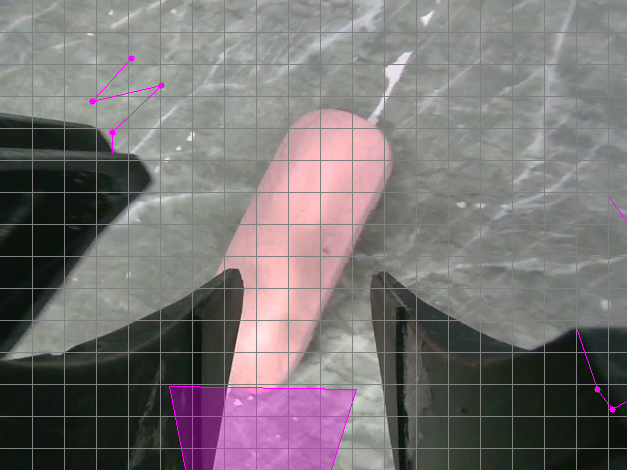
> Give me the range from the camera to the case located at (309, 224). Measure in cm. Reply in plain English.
Around 19.7 cm.
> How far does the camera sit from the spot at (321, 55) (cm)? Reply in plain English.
24.2 cm or so.
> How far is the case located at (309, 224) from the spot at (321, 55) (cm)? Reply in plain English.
Looks like 11.7 cm.
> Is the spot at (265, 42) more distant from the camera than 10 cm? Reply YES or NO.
YES.
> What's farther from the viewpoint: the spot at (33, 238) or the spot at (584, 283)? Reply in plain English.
The spot at (584, 283).
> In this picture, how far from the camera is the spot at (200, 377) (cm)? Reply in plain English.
Its depth is about 9.7 cm.
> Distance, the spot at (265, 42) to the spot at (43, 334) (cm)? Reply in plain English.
Close to 24.1 cm.
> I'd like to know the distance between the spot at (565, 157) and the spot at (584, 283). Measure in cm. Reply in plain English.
That's roughly 7.2 cm.
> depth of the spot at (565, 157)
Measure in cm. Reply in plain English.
It's roughly 21.7 cm from the lens.
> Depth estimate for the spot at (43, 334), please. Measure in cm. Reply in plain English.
I'd estimate 25.1 cm.
